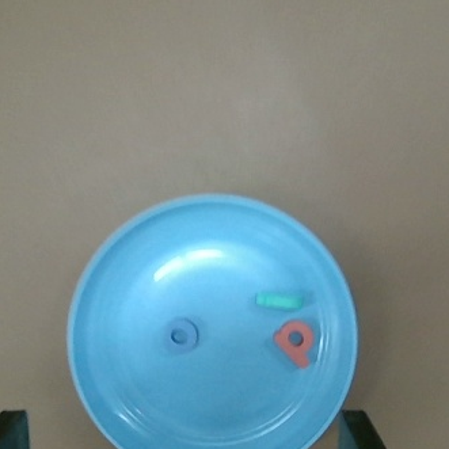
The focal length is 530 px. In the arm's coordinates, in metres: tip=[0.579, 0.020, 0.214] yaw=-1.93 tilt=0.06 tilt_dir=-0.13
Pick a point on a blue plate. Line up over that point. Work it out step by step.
Blue plate: pixel (212, 335)
Going straight down, the gripper lands at: (209, 301)
Error right in the image ≈ 0.002 m
Error up in the image ≈ -0.024 m
Image right, in the arm's axes = (cos(yaw), sin(yaw)) = (cos(-1.93), sin(-1.93)) = (-0.352, -0.936)
Image up, in the arm's axes = (-sin(yaw), cos(yaw)) = (0.936, -0.352)
Move = error right × image right + error up × image up = 0.002 × (-0.352, -0.936) + (-0.024) × (0.936, -0.352) = (-0.023, 0.007) m
New position = tip + move = (0.579, 0.020) + (-0.023, 0.007) = (0.556, 0.027) m
Length of the move = √((-0.023)² + 0.007²) = 0.024 m
Lined up before moving (within 0.02 m)? 0.024 ≥ 0.02, so no
